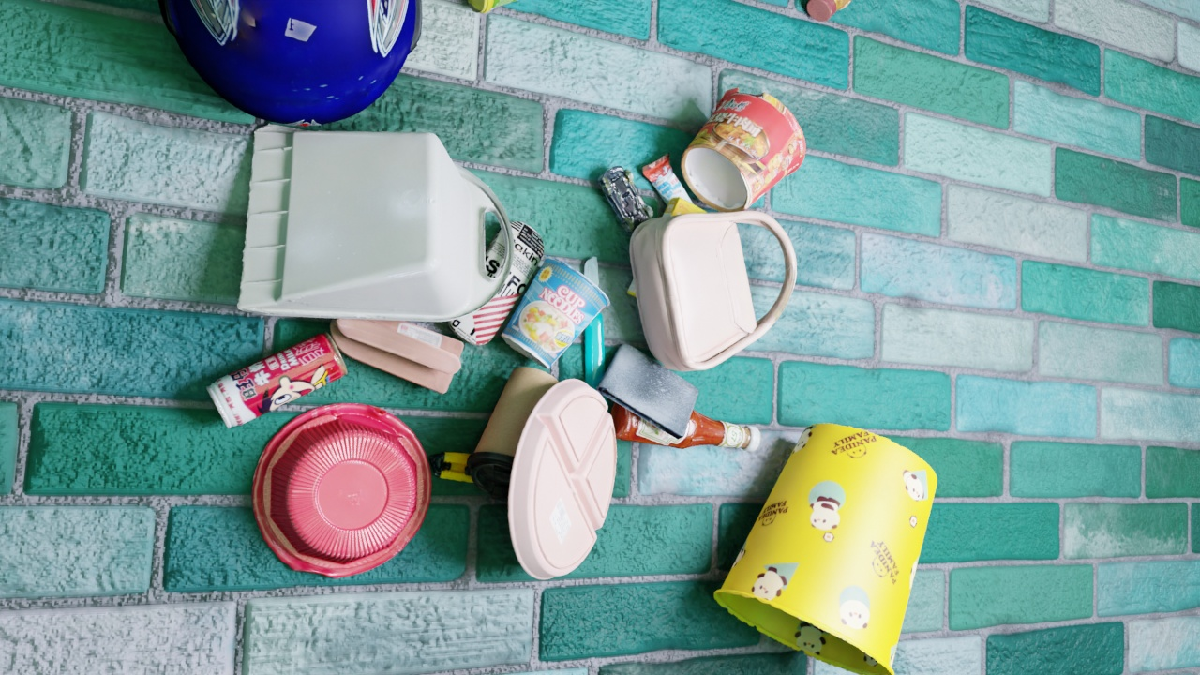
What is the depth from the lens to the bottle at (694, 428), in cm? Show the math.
Edge pixels: (613, 423), (761, 436)
Physical size across the line of sight ≈ 19.0 cm
Size in pixels = sqrt((761 - 613)^2 + (436 - 423)^2) = 149 px
Focal length ≈ 860 px
Depth = focal length * physical size / size in pixels = 860 * 19.0 / 149 = 109.7 cm
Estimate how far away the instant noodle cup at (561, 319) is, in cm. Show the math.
Edge pixels: (581, 273), (530, 358)
Physical size across the line of sight ≈ 11.8 cm
Size in pixels = sqrt((581 - 530)^2 + (358 - 273)^2) = 99 px
Depth = focal length * physical size / size in pixels = 860 * 11.8 / 99 = 102.5 cm
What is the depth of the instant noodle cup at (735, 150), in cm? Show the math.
Edge pixels: (780, 101), (707, 206)
Physical size across the line of sight ≈ 16.5 cm
Size in pixels = sqrt((780 - 707)^2 + (206 - 101)^2) = 128 px
Depth = focal length * physical size / size in pixels = 860 * 16.5 / 128 = 110.9 cm
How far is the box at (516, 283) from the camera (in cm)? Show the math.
Edge pixels: (530, 226), (466, 342)
Physical size across the line of sight ≈ 15.7 cm
Size in pixels = sqrt((530 - 466)^2 + (342 - 226)^2) = 132 px
Depth = focal length * physical size / size in pixels = 860 * 15.7 / 132 = 102.3 cm
